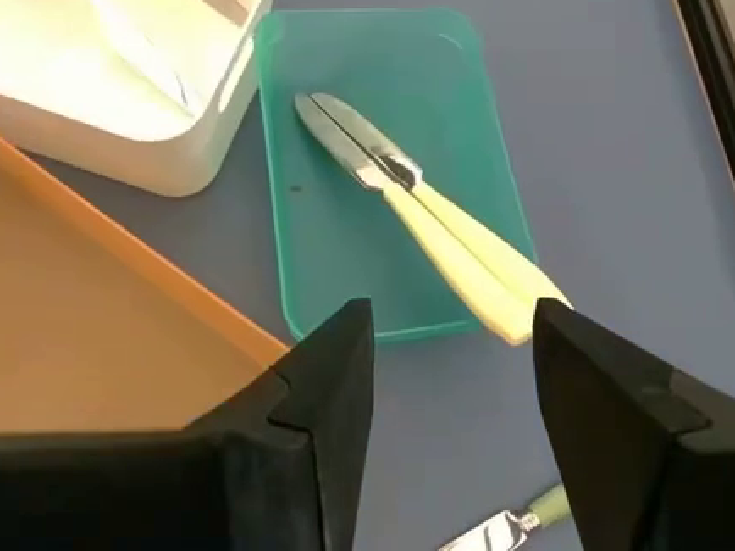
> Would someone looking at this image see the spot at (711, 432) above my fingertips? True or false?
false
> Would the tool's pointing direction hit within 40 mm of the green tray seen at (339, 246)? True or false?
false
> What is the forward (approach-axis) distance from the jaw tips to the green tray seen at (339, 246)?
216 mm
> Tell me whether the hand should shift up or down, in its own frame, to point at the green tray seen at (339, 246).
down
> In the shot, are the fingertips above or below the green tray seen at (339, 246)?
below
